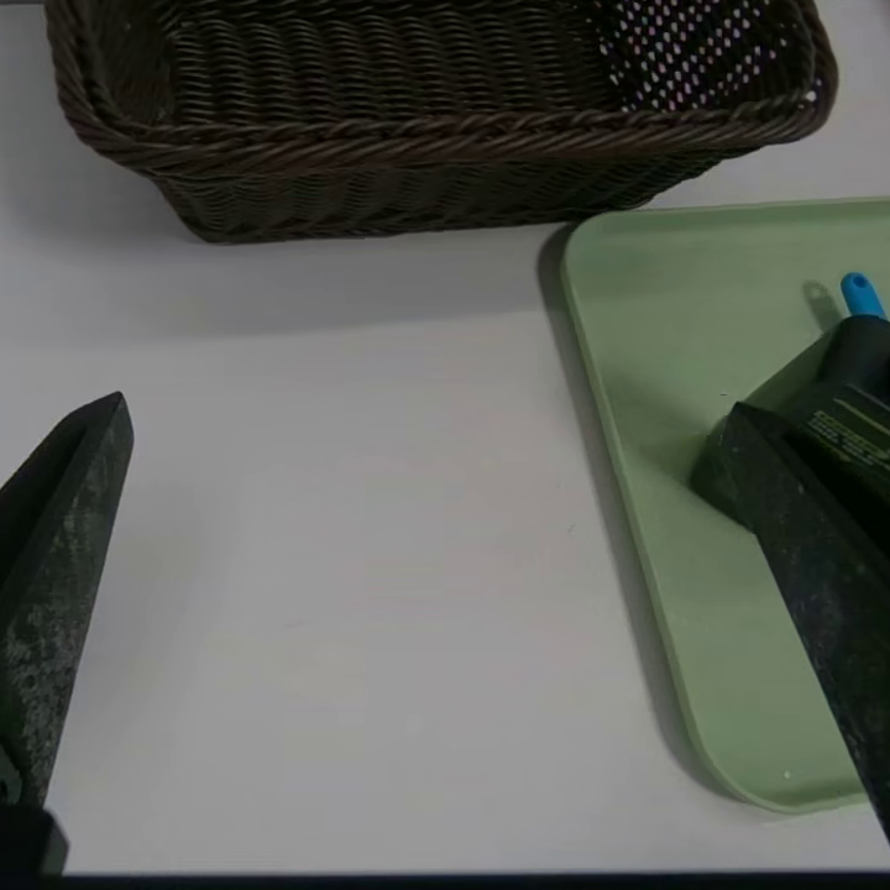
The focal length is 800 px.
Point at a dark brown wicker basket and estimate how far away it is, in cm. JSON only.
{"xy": [482, 140], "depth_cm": 28.0}
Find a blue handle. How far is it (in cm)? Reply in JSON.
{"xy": [862, 294], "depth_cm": 36.8}
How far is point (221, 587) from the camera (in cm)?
31.0
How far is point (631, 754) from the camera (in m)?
0.299
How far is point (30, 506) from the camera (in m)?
0.094
